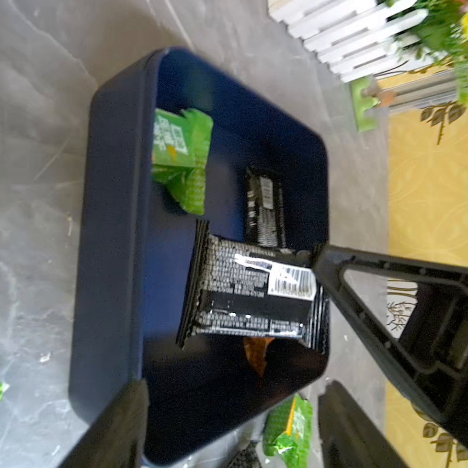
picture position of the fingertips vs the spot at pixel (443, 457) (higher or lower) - higher
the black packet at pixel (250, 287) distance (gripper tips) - 0.084 m
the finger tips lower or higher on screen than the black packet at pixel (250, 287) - lower
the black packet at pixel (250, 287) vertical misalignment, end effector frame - down 0.024 m
